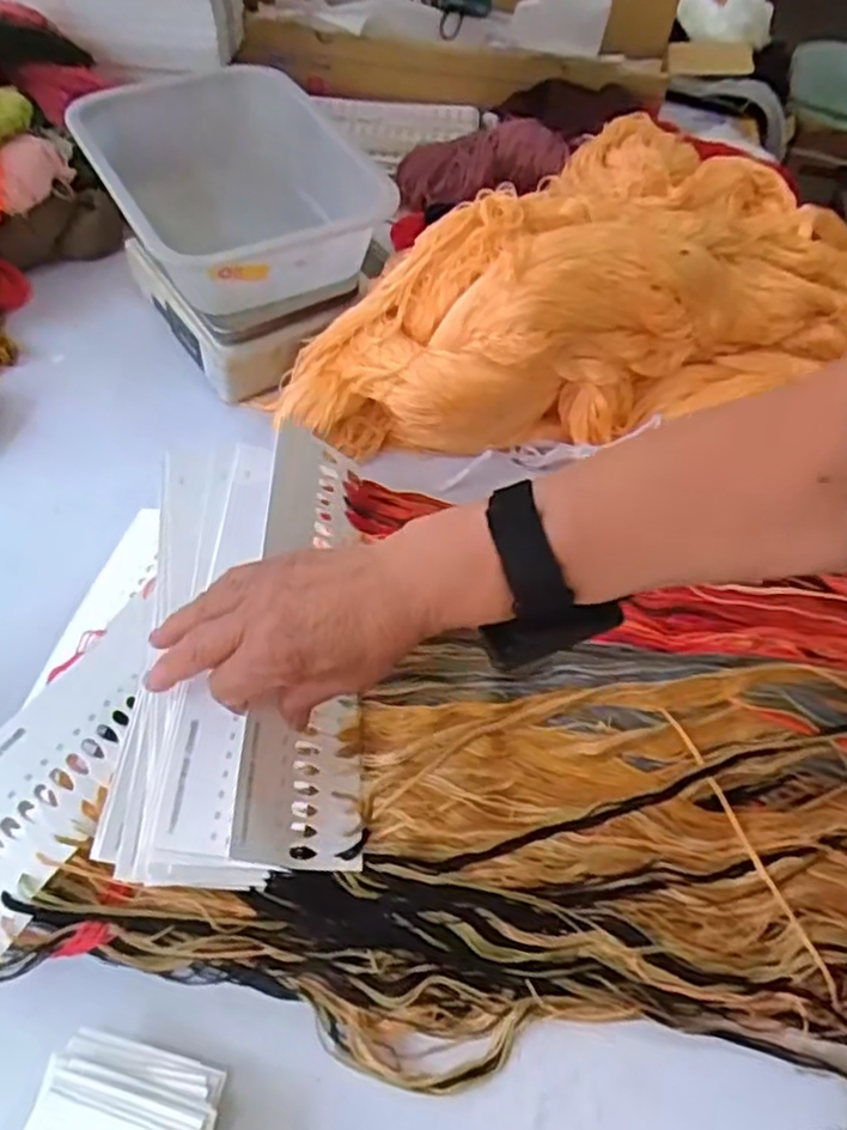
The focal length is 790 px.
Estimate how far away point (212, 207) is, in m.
0.648
